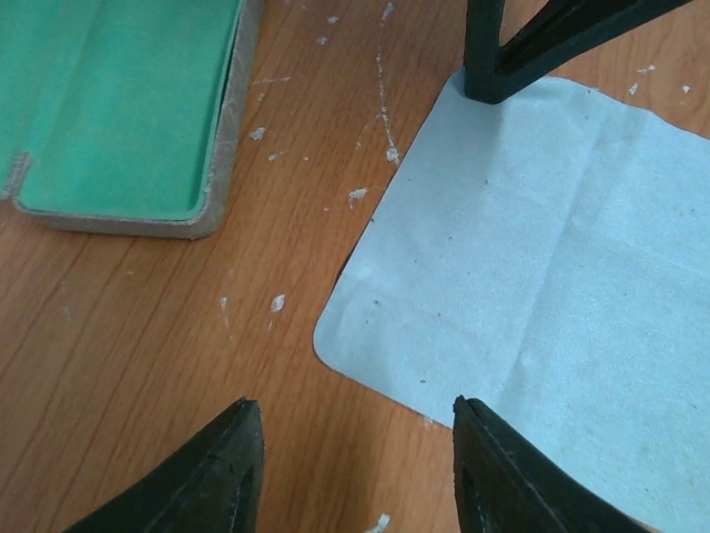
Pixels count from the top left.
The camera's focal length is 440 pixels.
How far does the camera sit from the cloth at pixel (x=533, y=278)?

~14.7 centimeters

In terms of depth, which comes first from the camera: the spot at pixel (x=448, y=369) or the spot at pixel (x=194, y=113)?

The spot at pixel (x=448, y=369)

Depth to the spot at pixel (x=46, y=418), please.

~13.3 centimeters

